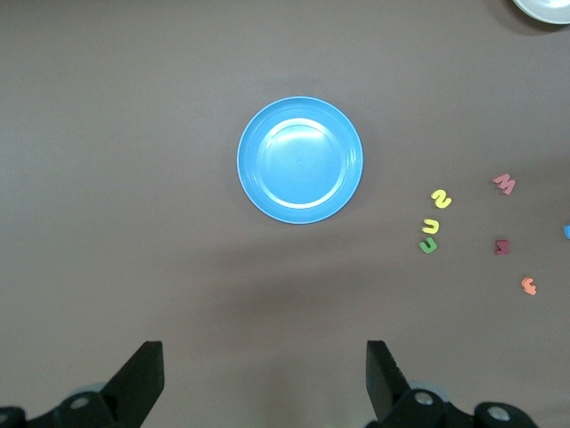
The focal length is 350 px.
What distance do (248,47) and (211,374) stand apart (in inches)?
22.15

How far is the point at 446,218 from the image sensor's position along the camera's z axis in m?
0.58

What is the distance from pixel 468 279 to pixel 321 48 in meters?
0.46

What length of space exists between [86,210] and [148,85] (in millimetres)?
232

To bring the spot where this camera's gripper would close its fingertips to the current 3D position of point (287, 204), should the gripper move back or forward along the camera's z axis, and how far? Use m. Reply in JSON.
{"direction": "forward", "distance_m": 0.402}

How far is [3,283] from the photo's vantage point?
59.3cm

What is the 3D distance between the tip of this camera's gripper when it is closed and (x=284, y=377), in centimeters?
51.4

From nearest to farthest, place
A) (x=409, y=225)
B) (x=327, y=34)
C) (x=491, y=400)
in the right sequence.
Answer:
(x=327, y=34) < (x=409, y=225) < (x=491, y=400)

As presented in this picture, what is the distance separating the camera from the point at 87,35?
1.746 feet

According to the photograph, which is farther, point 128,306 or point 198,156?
point 128,306

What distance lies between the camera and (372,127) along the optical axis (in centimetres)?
55.8

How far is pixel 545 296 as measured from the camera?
606 millimetres

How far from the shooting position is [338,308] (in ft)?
1.99

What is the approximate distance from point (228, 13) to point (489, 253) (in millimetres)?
583

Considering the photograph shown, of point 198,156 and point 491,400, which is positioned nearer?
point 198,156

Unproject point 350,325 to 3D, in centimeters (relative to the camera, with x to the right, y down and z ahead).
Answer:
(11.1, 19.0, 61.1)

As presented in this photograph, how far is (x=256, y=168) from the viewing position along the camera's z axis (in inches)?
21.86

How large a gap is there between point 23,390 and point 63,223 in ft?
1.07

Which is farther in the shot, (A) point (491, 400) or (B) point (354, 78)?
(A) point (491, 400)

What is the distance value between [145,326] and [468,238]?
1.916ft

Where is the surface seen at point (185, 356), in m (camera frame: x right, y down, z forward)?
(-0.183, 0.248, 0.617)

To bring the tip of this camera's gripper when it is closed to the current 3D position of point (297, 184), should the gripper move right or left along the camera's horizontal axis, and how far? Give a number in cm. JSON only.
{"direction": "right", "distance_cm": 2.7}

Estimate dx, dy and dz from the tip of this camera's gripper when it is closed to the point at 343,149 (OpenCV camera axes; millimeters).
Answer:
(99, -172, 388)

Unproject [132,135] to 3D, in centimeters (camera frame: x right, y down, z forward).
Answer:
(-25.2, -13.3, 55.6)

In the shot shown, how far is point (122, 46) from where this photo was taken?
535 millimetres

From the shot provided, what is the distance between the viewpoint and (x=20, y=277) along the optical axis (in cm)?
59.2

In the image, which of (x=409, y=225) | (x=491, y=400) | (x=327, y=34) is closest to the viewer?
(x=327, y=34)
